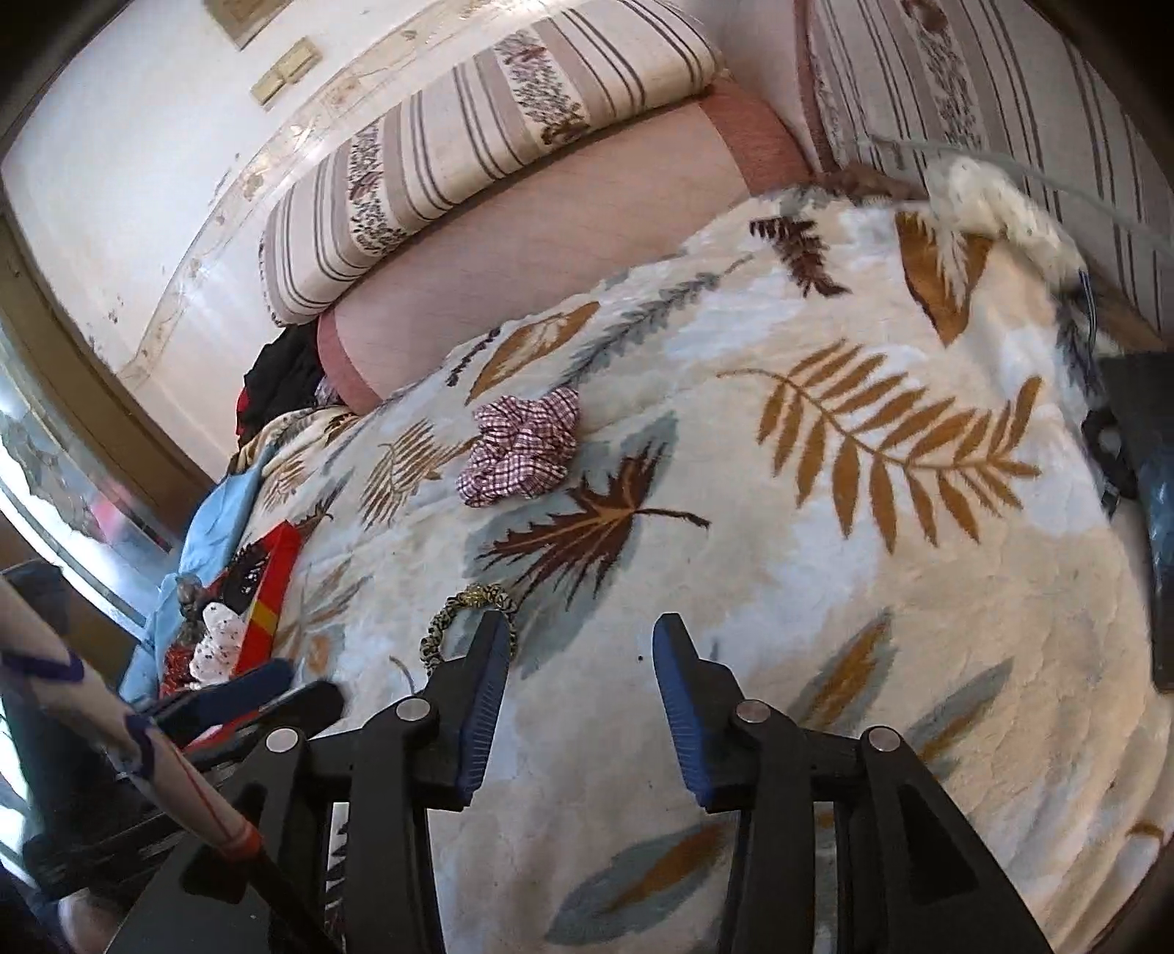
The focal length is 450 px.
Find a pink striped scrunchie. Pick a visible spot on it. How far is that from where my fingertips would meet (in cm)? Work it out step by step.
Where the fingertips would meet: pixel (583, 630), depth ≈ 12.9 cm
Pink striped scrunchie: pixel (527, 442), depth ≈ 27.4 cm
Forward = object depth - fingertip depth = 27.4 - 12.9 = 14.5 cm
Right of the fingertips ≈ -3.3 cm
Down from the fingertips ≈ -7.6 cm
Total distance = √(forward² + right² + down²) = √(14.5² + (-3.3)² + (-7.6)²) = 16.7 cm
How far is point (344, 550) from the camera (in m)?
0.369
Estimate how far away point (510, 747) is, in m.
0.172
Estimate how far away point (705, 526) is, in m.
0.199
